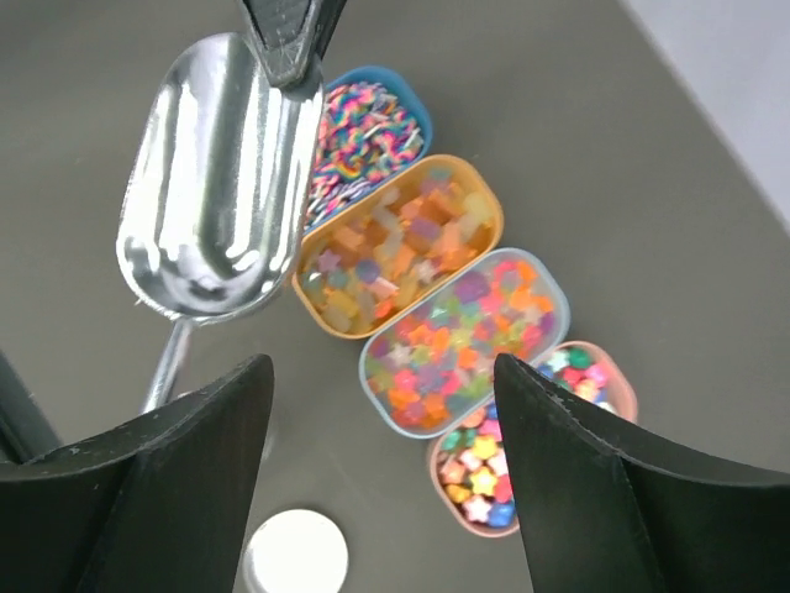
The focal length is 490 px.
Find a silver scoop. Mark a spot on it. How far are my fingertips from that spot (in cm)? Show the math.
Where the fingertips would meet: at (382, 366), depth ≈ 14.9 cm
Silver scoop: at (212, 215), depth ≈ 16.6 cm
Ahead = object depth - fingertip depth = 16.6 - 14.9 = 1.7 cm
Right of the fingertips ≈ -5.9 cm
Down from the fingertips ≈ -4.9 cm
Distance = sqrt(ahead^2 + right^2 + down^2) = sqrt(1.7^2 + (-5.9)^2 + (-4.9)^2) = 7.9 cm
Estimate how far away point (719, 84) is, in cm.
48.5
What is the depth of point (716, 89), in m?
0.490
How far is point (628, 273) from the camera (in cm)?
48.3
